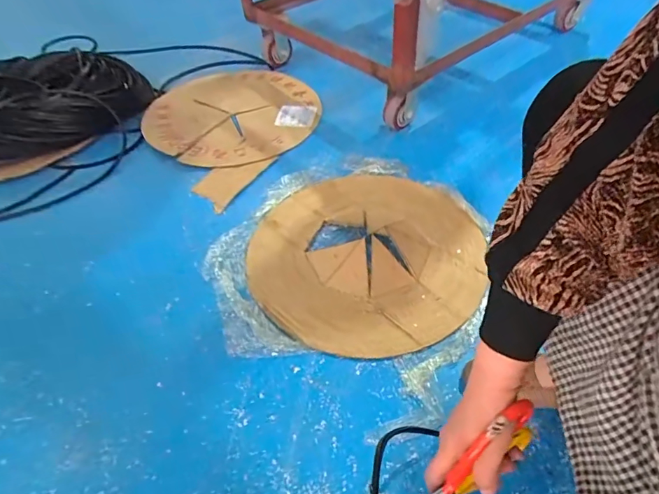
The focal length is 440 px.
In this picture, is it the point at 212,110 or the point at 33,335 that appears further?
the point at 212,110

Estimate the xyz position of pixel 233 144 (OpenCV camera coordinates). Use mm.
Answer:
(-239, -256, 1139)

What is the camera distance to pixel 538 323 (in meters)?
0.368

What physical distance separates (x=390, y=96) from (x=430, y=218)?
385mm

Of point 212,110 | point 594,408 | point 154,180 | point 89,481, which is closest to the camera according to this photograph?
point 594,408

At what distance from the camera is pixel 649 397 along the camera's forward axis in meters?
0.341

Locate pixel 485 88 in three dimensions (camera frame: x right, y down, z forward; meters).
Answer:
(0.456, -0.459, 1.249)

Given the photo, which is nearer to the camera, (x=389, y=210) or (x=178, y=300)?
(x=178, y=300)

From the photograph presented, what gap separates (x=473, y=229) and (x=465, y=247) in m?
0.064

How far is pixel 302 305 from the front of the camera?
76.1cm

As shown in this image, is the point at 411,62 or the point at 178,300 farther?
the point at 411,62

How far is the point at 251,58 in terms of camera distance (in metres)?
1.411

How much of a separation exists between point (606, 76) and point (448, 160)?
0.771 metres

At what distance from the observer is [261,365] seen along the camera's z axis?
2.345 ft

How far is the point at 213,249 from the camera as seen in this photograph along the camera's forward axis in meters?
0.892

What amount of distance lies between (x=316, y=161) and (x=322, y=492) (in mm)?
731

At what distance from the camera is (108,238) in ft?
3.101

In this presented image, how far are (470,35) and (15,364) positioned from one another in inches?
53.95

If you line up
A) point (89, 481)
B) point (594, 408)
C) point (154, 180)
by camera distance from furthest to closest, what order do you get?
point (154, 180), point (89, 481), point (594, 408)

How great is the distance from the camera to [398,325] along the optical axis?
0.736 metres

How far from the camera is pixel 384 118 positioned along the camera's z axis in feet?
3.691

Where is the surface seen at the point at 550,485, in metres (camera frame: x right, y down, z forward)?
(0.302, 0.326, 0.556)

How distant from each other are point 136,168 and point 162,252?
0.282 meters
